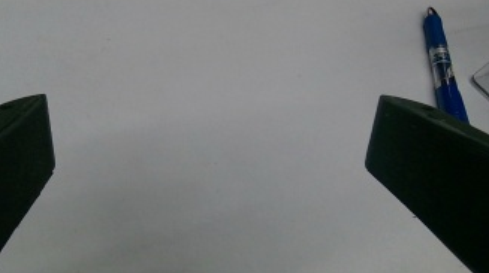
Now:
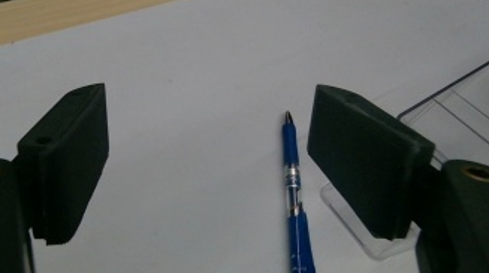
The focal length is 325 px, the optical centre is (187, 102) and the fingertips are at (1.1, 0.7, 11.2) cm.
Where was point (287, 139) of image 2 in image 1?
[432, 28]
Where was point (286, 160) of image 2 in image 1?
[430, 44]
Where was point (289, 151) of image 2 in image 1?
[435, 37]
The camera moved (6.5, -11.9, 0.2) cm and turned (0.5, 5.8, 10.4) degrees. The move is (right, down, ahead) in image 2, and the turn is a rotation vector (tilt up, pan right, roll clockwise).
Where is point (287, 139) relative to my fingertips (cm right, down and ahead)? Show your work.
Match in image 1: (432, 28)
Lens distortion: small
Corrected for the turn = (432, 28) rotated by (-0.5, -5.8, -10.4) degrees = (368, -2)
Disparity in y = -2 - 139 = -141 px
Pixels from centre = -2 - 102 = -104 px
Depth = (focal length * move down - pixels from centre * move ahead) / disparity = (325 * (-11.9) - (-104) * 0.2) / (-141) = (-3867.5 - (-20.8)) / (-141) = -3846.7 / (-141) = 27.3 cm
Right of the camera = (x - centre x) * depth / focal length = (287 - 187) * 27.3 / 325 = 8.4 cm
Down from the camera = (y - centre y) * depth / focal length = (139 - 102) * 27.3 / 325 = 3.1 cm
Offset = (right, down, depth) - fingertips = (8.4, 3.1, 27.3) - (1.1, 0.7, 11.2) = (7.3, 2.4, 16.1) cm
Would closing now pinch that exact spot? no
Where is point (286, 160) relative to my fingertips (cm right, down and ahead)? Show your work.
Match in image 1: (430, 44)
Lens distortion: small
Corrected for the turn = (430, 44) rotated by (-0.5, -5.8, -10.4) degrees = (369, 13)
Disparity in y = 13 - 160 = -147 px
Pixels from centre = 13 - 102 = -89 px
Depth = (focal length * move down - pixels from centre * move ahead) / disparity = (325 * (-11.9) - (-89) * 0.2) / (-147) = (-3867.5 - (-17.8)) / (-147) = -3849.7 / (-147) = 26.2 cm
Right of the camera = (x - centre x) * depth / focal length = (286 - 187) * 26.2 / 325 = 8.0 cm
Down from the camera = (y - centre y) * depth / focal length = (160 - 102) * 26.2 / 325 = 4.7 cm
Offset = (right, down, depth) - fingertips = (8.0, 4.7, 26.2) - (1.1, 0.7, 11.2) = (6.9, 4.0, 15.0) cm
Would closing now pinch that exact spot? no
